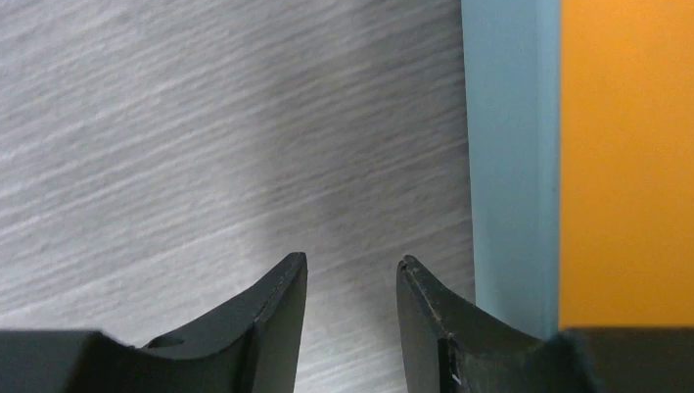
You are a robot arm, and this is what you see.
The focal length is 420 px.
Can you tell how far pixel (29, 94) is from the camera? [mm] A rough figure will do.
Its depth is about 161 mm.

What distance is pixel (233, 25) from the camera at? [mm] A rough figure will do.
154 mm or so.

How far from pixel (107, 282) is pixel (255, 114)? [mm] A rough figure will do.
I'd say 96 mm.

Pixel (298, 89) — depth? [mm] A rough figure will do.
About 158 mm.

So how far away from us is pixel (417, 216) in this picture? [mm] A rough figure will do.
Approximately 167 mm.

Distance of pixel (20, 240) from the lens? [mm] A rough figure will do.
About 174 mm from the camera.

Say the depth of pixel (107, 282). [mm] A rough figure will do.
Around 177 mm.

